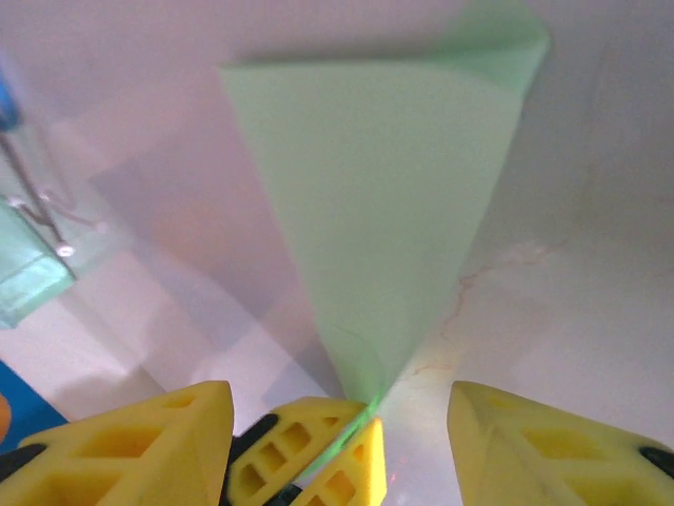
The 3D distance between pixel x=563, y=266 and pixel x=358, y=134 comes to 0.057 meters.
When pixel x=467, y=279 and pixel x=563, y=266 are compared by camera distance, the farther is pixel x=467, y=279.
The z-distance from the camera to pixel x=539, y=100 is 0.074 meters.
The segment joining pixel x=413, y=70 and pixel x=539, y=100 has a length of 0.025 meters.
The straight-line distance between pixel x=205, y=92 and pixel x=467, y=279 is 0.098 meters.
Along the camera's viewing axis, pixel x=205, y=92 is 0.130 meters out.
